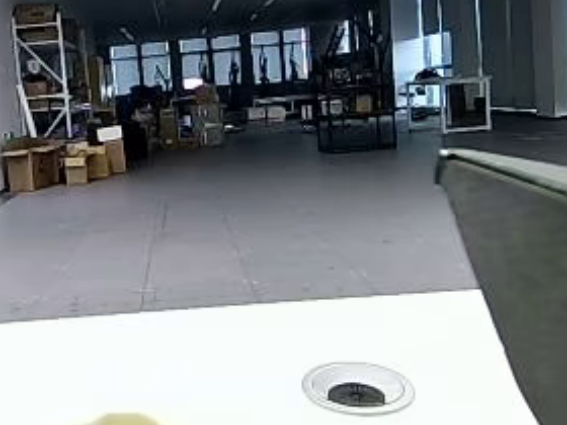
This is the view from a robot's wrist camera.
**Question:** In terms of distance from the camera, by what margin does the spot at [181, 326] exceed the spot at [565, 304]? Write numbers in words.
**Answer:** forty-two centimetres

**Question:** The spot at [270, 349] is it farther from camera than the spot at [470, 177]? Yes or no?
**Answer:** yes

**Question:** Which is at a greater distance from the camera, the spot at [474, 423] or the spot at [353, 334]?
**Answer:** the spot at [353, 334]

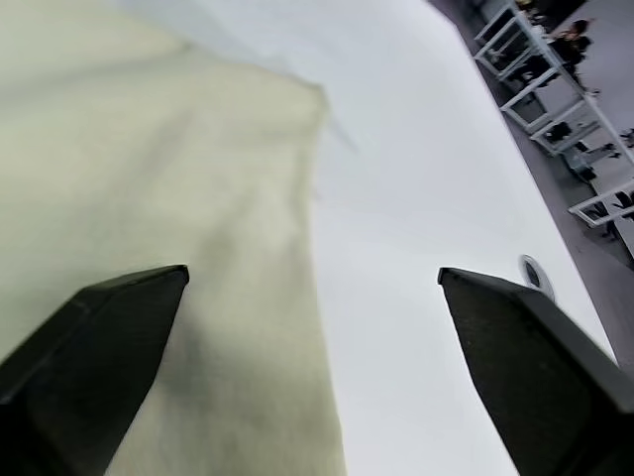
**Question:** In terms of distance from the camera, by what margin does the spot at [261, 198] exceed the spot at [580, 337]? Write numbers in words.
**Answer:** eleven centimetres

**Question:** The spot at [572, 451] is it farther from camera than the spot at [200, 418]? Yes or no?
**Answer:** no

